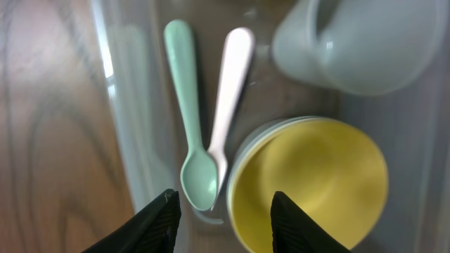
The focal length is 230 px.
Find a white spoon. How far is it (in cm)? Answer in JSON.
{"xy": [230, 84], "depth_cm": 19.5}
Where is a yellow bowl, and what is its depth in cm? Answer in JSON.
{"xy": [316, 183], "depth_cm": 21.4}
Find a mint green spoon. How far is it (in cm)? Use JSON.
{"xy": [188, 112], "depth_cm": 19.7}
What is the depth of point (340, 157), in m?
0.195
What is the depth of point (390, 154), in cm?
24.5
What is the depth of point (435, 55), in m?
0.224
